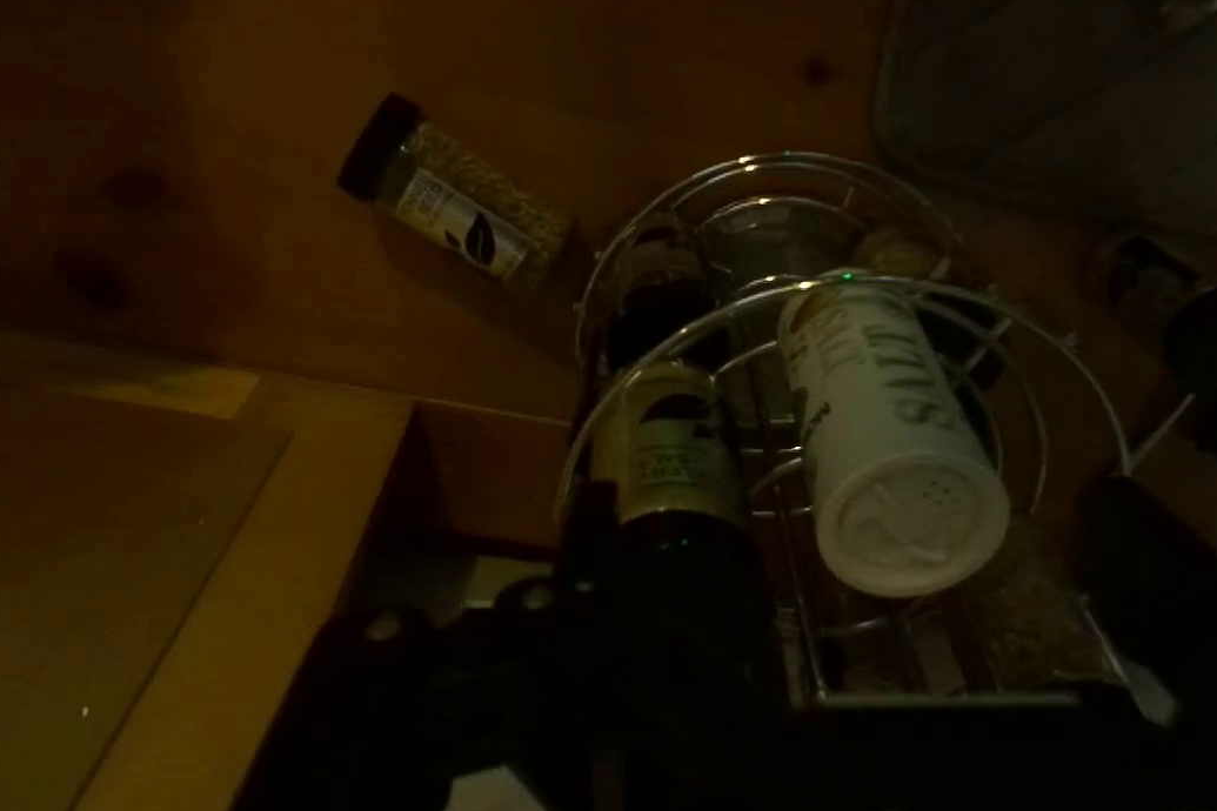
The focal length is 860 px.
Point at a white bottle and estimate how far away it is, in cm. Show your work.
Position in the image: (887, 429)
Endpoints: (804, 468), (960, 400)
Span in pixels = sqrt((960 - 804)^2 + (468 - 400)^2) = 170 px
Physical span ≈ 3.8 cm
Distance from the camera = focal length * physical span / span in pixels = 860 * 3.8 / 170 = 19.2 cm
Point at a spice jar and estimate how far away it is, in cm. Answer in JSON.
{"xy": [465, 205], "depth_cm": 34.3}
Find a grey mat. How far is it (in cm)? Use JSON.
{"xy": [1124, 99], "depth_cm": 36.5}
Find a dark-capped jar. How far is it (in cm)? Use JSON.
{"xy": [676, 463], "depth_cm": 21.0}
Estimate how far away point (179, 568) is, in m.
0.319
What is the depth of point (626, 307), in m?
0.299
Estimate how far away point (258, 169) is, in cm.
37.4
